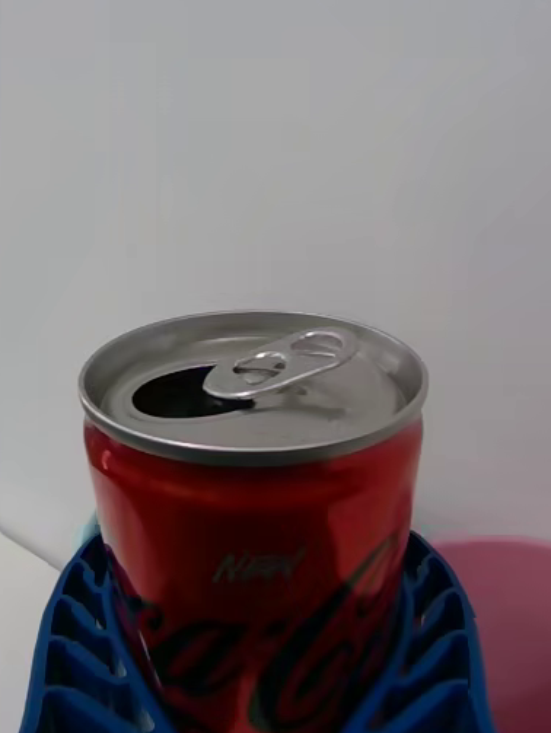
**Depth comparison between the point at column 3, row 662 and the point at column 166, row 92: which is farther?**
The point at column 3, row 662 is the more distant one.

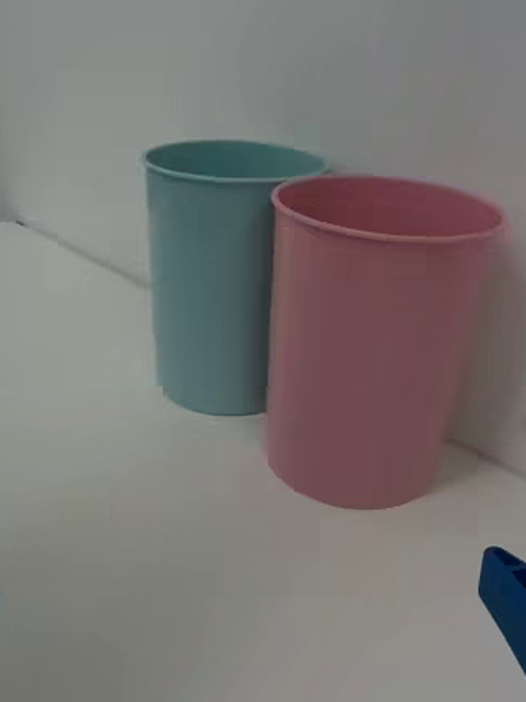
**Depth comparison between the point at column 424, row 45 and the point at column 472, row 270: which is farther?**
The point at column 424, row 45 is the more distant one.

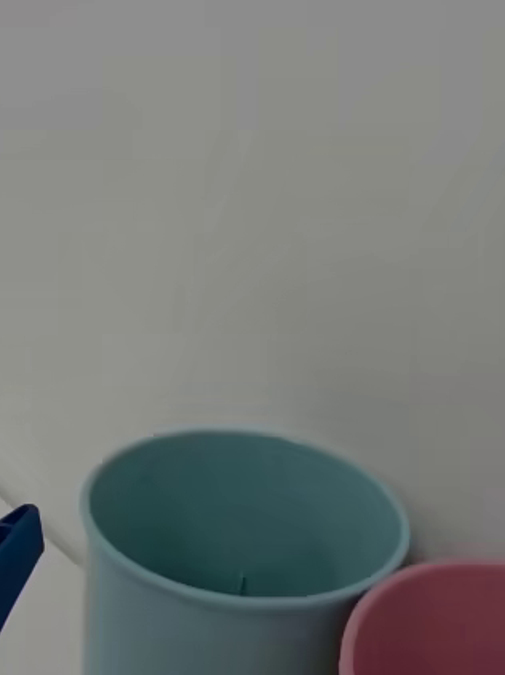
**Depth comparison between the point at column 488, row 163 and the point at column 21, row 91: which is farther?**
The point at column 21, row 91 is the more distant one.

